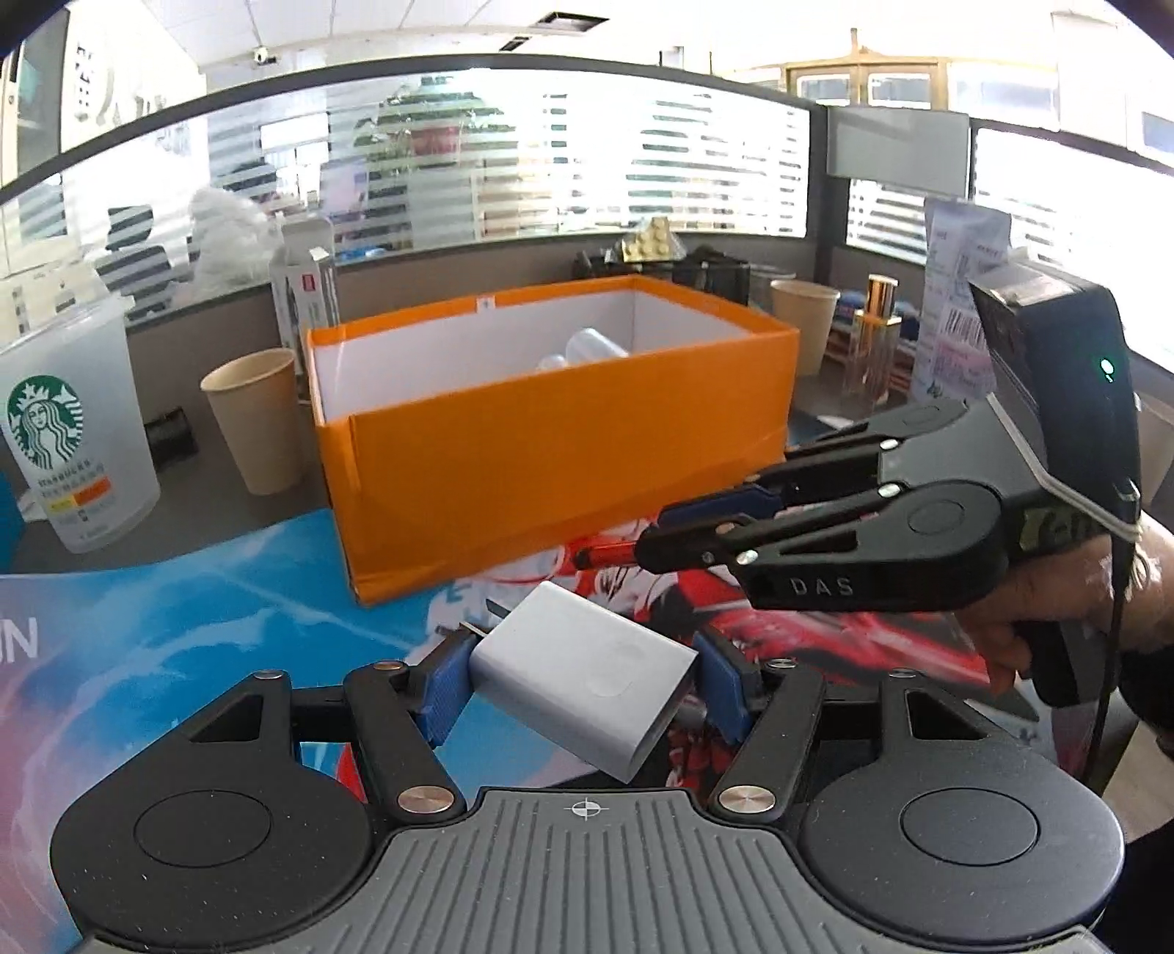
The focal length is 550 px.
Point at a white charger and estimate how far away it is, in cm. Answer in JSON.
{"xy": [580, 674], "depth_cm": 12.6}
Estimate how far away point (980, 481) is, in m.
0.139
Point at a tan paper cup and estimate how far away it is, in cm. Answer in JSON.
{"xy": [250, 392], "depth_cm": 31.1}
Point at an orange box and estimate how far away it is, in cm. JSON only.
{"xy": [462, 461], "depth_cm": 24.7}
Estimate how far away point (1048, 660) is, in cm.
14.7
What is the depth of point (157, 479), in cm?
36.4
